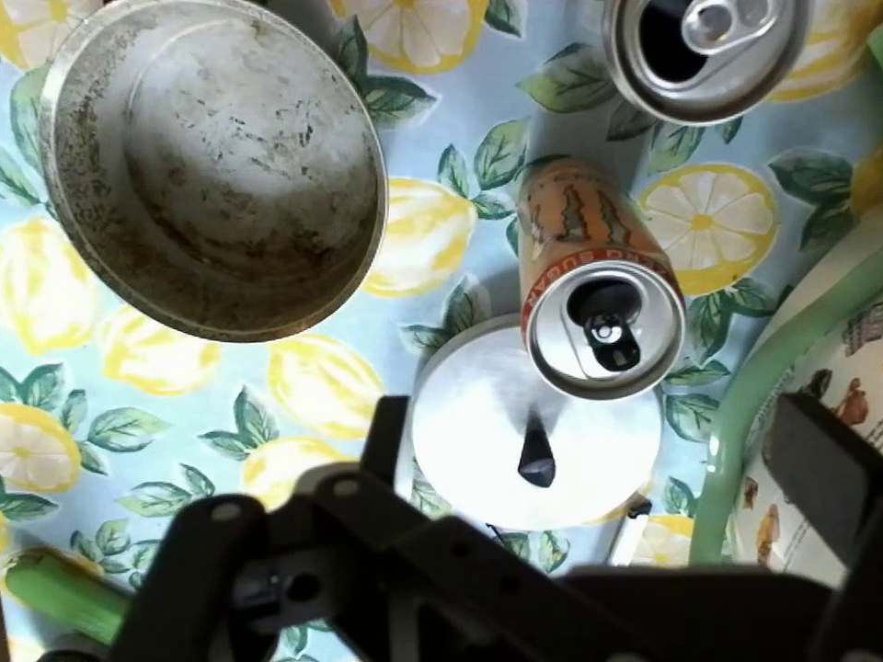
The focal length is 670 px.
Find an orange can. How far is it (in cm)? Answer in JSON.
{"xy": [601, 292], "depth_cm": 22.8}
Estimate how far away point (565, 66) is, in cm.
33.4
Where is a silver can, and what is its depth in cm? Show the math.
Position in the image: (704, 53)
Opposite edges: (609, 62), (794, 62)
Span in the image = 794 − 609 = 185 px
True span ≈ 5.3 cm
Distance from the camera = focal length × true span ÷ span in the image = 670 × 5.3 ÷ 185 = 19.2 cm
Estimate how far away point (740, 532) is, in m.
0.336
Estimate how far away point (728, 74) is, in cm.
19.2
